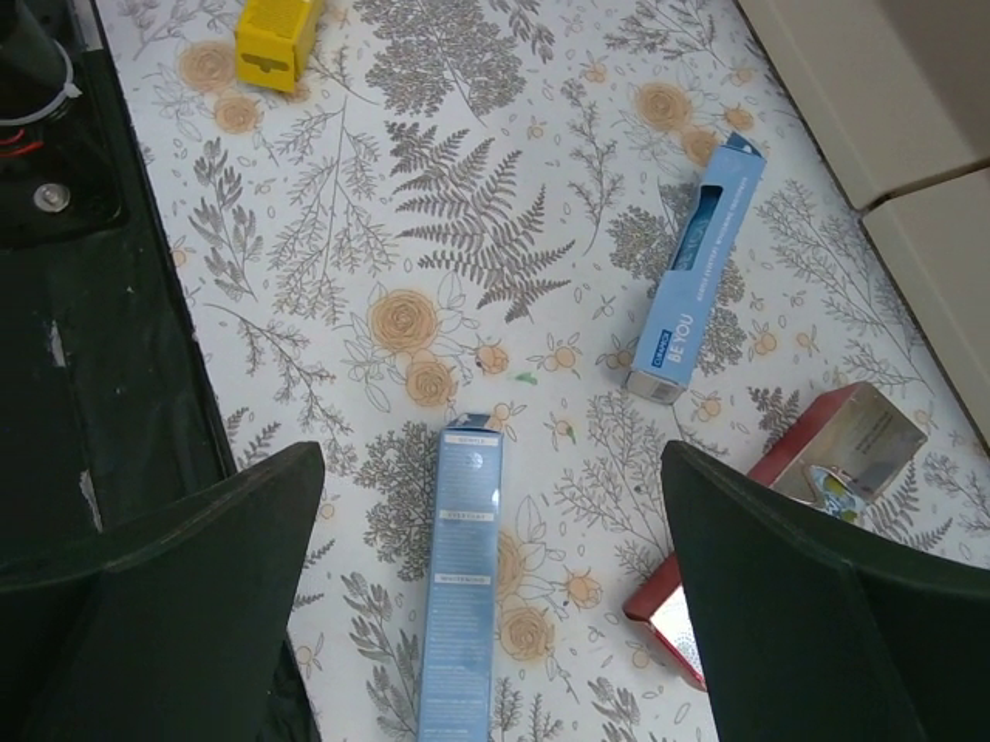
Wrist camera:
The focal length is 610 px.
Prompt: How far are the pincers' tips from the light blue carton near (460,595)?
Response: The separation between the fingertips and the light blue carton near (460,595) measures 16.5 centimeters.

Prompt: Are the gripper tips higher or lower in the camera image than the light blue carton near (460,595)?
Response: In the camera image, the gripper tips appear higher than the light blue carton near (460,595).

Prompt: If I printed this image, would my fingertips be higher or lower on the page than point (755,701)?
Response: In the image, the fingertips appear higher than point (755,701).

